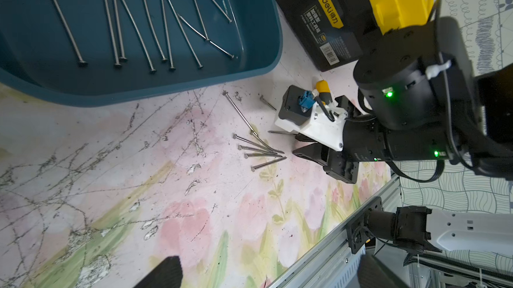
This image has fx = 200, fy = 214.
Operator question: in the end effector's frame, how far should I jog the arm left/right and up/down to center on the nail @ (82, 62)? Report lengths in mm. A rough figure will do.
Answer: You'd move 157mm to the left and 79mm up.
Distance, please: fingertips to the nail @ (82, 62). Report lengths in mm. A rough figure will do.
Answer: The nail @ (82, 62) is 212mm away.
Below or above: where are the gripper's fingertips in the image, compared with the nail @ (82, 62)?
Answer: The gripper's fingertips appear below the nail @ (82, 62) in the image.
